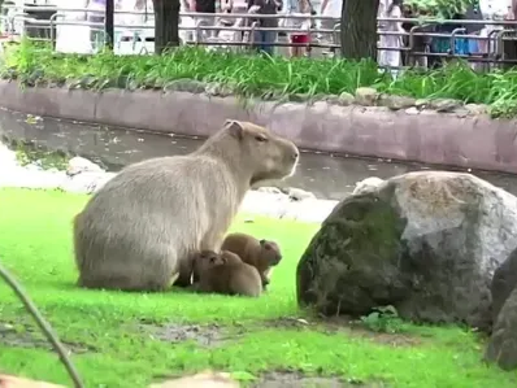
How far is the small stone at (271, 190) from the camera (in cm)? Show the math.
Opposite edges: (256, 190), (281, 190)
Real span: about 24.9 cm
Span in pixels = 281 - 256 = 25 px
Focal length: about 1280 px
Distance from the camera = focal length * real span / span in pixels = 1280 * 24.9 / 25 = 1274.9 cm
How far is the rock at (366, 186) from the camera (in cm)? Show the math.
Opposite edges: (353, 189), (384, 181)
Real span: about 16.1 cm
Span in pixels = sqrt((384 - 353)^2 + (189 - 181)^2) = 32 px
Distance from the camera = focal length * real span / span in pixels = 1280 * 16.1 / 32 = 644.0 cm
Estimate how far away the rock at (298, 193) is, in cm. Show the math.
Opposite edges: (282, 192), (316, 197)
Real span: about 33.4 cm
Span in pixels = sqrt((316 - 282)^2 + (197 - 192)^2) = 34 px
Distance from the camera = focal length * real span / span in pixels = 1280 * 33.4 / 34 = 1257.4 cm
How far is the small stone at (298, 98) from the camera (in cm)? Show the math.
Opposite edges: (288, 97), (308, 99)
Real span: about 27.8 cm
Span in pixels = sqrt((308 - 288)^2 + (99 - 97)^2) = 20 px
Distance from the camera = focal length * real span / span in pixels = 1280 * 27.8 / 20 = 1779.2 cm
